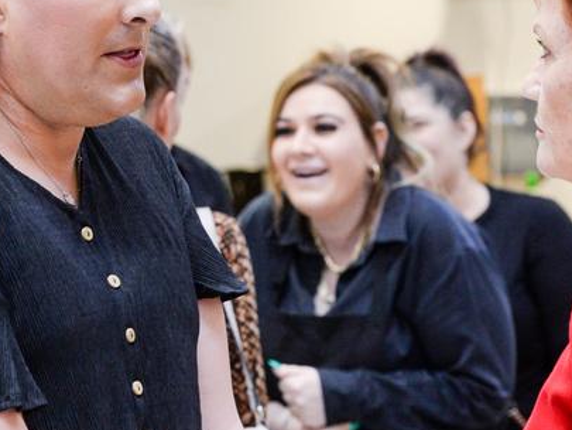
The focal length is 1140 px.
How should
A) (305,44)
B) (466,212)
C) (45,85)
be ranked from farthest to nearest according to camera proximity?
1. (305,44)
2. (466,212)
3. (45,85)

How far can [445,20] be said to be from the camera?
6.33m

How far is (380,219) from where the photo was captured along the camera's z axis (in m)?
2.71

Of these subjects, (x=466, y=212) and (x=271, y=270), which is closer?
(x=271, y=270)

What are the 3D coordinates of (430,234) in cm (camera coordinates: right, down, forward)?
(33, 4, 265)

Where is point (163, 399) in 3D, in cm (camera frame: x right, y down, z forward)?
(-15, 23, 145)

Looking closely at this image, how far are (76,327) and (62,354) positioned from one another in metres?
0.03

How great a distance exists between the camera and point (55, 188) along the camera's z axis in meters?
1.43

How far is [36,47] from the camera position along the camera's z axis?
54.0 inches

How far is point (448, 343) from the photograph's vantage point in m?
2.58

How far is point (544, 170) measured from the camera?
4.95ft

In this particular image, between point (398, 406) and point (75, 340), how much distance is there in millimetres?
1324

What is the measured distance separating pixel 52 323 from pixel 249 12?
15.9ft

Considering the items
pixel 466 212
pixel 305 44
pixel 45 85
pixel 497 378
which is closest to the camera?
pixel 45 85

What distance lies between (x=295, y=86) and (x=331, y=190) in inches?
13.0

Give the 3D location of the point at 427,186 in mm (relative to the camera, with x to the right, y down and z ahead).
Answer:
(403, -83, 3255)

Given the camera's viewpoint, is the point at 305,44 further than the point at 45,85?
Yes

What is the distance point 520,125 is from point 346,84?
361 cm

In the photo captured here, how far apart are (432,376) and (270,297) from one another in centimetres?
43

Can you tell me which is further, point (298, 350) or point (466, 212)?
point (466, 212)

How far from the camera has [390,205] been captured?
2748mm

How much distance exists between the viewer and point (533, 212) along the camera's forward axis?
3.22 m

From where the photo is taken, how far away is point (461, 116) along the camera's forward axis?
3.62m
